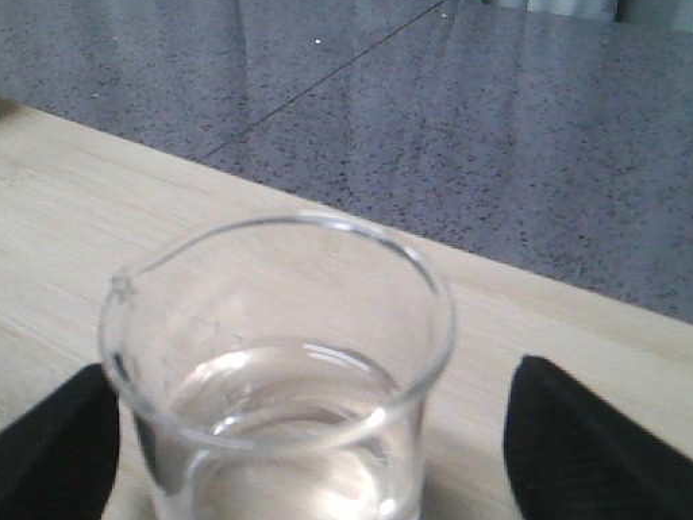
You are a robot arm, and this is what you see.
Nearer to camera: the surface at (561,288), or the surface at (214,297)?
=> That's the surface at (214,297).
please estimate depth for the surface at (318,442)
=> Approximately 7.8 cm.
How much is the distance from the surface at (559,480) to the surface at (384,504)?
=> About 2.6 cm.
